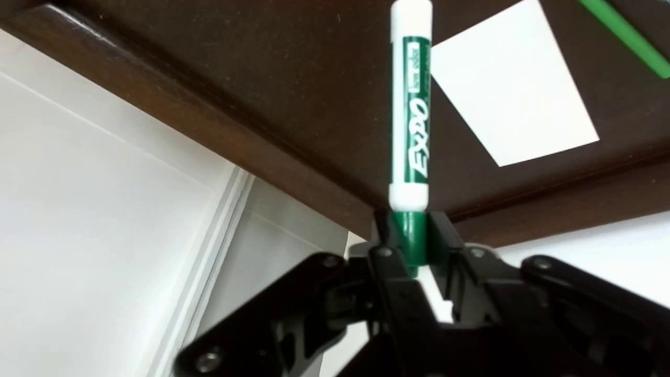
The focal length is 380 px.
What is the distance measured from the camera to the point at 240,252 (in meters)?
1.581

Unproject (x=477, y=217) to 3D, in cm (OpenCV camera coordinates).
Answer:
(13.6, 2.6, 37.4)

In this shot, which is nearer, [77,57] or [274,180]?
[77,57]

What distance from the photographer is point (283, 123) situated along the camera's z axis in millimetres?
330

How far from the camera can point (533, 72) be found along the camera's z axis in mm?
239

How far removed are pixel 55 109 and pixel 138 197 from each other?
1.275 feet

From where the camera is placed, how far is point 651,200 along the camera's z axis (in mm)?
279

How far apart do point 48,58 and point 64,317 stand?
34.94 inches

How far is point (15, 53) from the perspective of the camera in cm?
127.1

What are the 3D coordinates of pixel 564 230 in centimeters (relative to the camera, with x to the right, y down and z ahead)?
(19.0, 3.3, 32.3)

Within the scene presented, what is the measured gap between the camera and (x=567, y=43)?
219 mm

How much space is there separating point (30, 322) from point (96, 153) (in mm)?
572

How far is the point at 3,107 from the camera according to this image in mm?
1183

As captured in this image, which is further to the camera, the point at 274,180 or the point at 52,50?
the point at 274,180

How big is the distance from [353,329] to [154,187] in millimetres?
1131

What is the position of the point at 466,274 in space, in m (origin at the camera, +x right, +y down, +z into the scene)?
(0.039, 0.025, 0.115)

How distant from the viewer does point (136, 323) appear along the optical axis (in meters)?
1.158

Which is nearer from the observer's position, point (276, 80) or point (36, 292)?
point (276, 80)

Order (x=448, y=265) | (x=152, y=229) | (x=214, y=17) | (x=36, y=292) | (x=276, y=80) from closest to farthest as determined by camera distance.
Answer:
1. (x=448, y=265)
2. (x=214, y=17)
3. (x=276, y=80)
4. (x=36, y=292)
5. (x=152, y=229)

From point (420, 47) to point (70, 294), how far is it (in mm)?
1259

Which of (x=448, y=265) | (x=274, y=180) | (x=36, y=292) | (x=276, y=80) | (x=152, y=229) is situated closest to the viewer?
(x=448, y=265)

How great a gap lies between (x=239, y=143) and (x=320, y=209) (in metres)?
0.101

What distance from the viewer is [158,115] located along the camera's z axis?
12.01 inches
